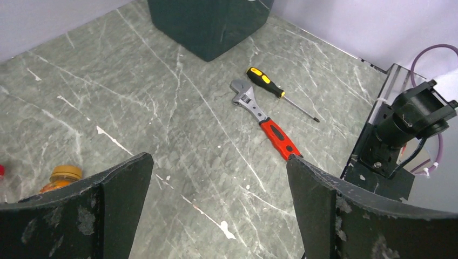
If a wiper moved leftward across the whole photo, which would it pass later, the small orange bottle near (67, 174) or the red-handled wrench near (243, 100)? the small orange bottle
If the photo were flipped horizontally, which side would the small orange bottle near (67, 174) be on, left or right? right
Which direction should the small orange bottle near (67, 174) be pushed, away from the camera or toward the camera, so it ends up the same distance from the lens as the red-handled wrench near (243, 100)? away from the camera
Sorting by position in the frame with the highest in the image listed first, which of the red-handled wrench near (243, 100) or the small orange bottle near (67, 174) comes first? the red-handled wrench
